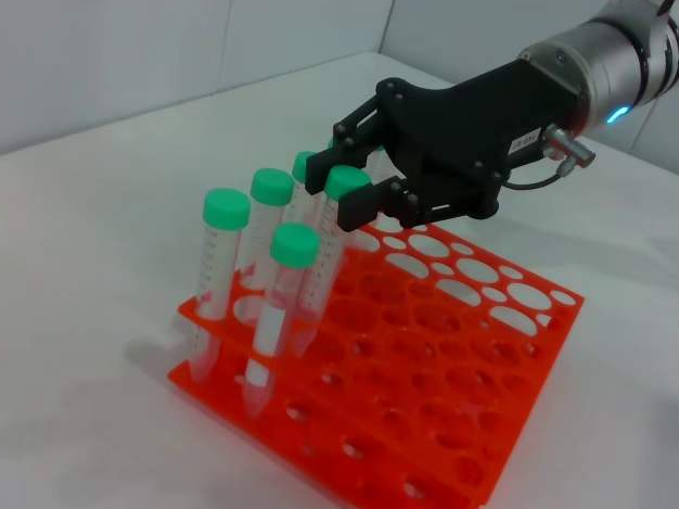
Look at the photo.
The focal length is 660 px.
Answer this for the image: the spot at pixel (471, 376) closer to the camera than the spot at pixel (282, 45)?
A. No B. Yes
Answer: B
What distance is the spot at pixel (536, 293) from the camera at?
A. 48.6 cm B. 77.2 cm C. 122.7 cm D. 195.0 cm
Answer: A
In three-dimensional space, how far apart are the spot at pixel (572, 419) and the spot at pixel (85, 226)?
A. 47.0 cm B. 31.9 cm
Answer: B
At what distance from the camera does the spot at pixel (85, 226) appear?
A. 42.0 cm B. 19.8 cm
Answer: A
